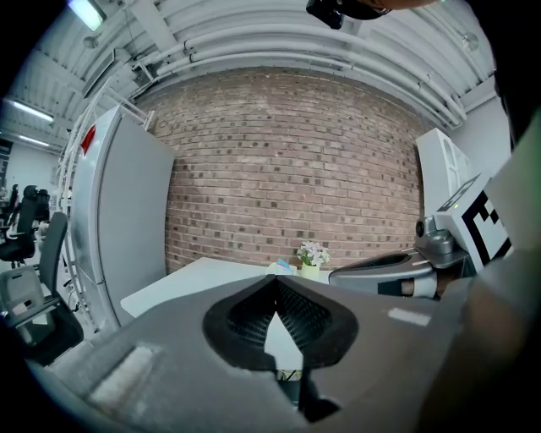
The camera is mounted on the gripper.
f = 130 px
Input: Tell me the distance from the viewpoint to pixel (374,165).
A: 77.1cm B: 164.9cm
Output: A
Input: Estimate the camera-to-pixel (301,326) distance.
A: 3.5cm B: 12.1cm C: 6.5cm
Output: C
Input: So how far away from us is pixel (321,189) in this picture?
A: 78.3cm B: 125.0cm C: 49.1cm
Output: A
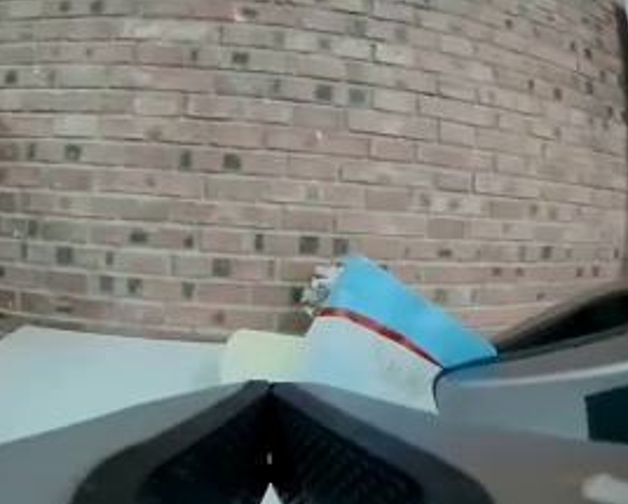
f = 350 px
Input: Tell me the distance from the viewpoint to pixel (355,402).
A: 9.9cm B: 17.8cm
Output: A
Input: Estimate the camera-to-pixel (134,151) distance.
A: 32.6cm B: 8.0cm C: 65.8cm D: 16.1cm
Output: C
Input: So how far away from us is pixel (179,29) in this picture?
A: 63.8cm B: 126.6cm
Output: A
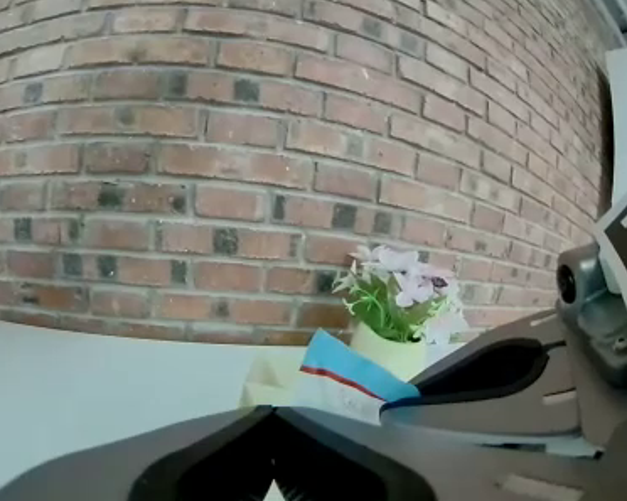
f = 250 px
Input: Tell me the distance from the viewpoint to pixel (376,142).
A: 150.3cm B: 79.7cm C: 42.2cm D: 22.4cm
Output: C
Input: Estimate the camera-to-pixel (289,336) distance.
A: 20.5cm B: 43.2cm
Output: B
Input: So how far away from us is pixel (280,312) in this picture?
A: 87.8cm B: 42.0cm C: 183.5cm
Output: B
